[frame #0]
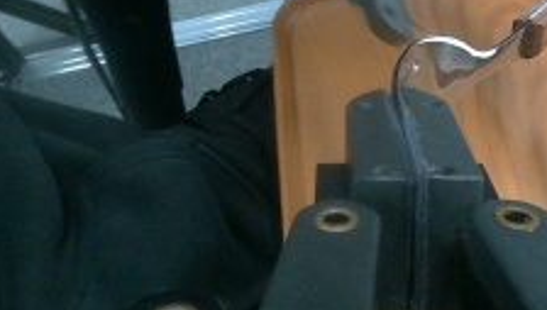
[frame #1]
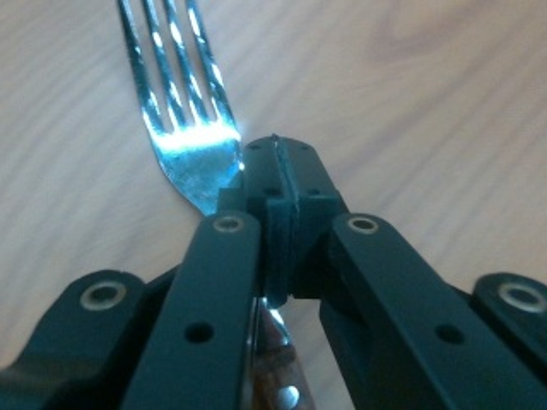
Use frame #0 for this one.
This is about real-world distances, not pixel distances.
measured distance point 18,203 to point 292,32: 6.9 inches.
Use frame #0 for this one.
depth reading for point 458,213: 3.2 inches.
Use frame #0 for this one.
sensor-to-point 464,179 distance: 3.1 inches.
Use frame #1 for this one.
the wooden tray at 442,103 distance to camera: 4.8 inches.
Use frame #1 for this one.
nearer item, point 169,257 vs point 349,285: Point 349,285.
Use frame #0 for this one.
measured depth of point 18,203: 10.4 inches.
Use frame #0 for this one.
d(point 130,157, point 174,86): 10.2 inches.
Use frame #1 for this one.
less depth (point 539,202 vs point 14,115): Point 14,115.
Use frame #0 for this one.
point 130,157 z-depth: 11.7 inches.
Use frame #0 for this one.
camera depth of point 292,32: 13.0 inches.
